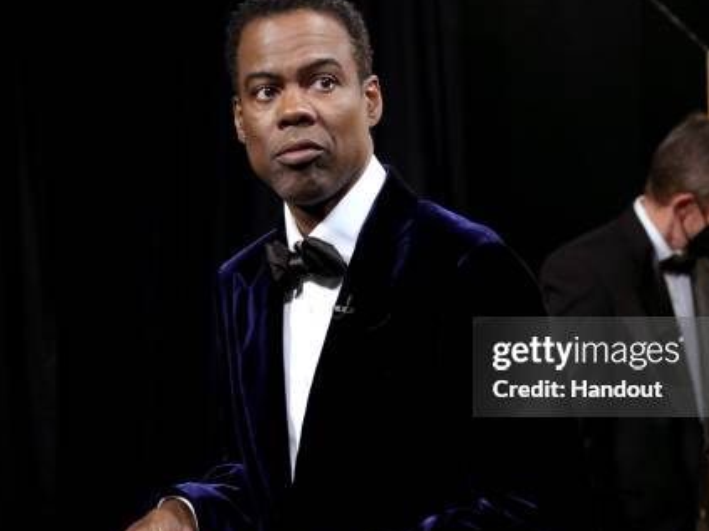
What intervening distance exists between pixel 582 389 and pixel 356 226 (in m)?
0.66

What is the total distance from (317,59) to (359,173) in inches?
5.6

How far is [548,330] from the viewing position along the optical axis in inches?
56.8

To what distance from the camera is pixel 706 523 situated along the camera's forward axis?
2617mm

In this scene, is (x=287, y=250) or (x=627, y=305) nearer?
(x=287, y=250)

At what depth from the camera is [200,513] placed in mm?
1373

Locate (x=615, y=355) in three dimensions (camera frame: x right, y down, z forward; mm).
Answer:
(490, 169, 2091)

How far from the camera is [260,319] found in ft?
4.46

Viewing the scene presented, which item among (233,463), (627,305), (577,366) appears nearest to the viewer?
(233,463)

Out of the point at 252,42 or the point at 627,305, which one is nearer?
the point at 252,42

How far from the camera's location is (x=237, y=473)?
4.76 feet

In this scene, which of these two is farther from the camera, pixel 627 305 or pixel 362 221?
pixel 627 305

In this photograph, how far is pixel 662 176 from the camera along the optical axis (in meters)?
2.73

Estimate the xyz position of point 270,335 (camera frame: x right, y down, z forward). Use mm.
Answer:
(-100, 84, 1347)

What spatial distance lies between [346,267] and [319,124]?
17 centimetres

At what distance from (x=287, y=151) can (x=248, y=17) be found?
164 mm

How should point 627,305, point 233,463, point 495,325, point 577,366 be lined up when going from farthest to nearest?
point 627,305
point 577,366
point 233,463
point 495,325

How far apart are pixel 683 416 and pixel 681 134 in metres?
0.71

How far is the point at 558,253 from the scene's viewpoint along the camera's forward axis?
8.52ft

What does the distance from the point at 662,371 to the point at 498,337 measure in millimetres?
1059

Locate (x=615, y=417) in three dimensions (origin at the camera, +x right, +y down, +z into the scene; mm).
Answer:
(569, 332, 2431)

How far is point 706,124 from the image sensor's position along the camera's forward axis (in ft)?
9.06

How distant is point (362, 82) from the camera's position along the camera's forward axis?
128 centimetres
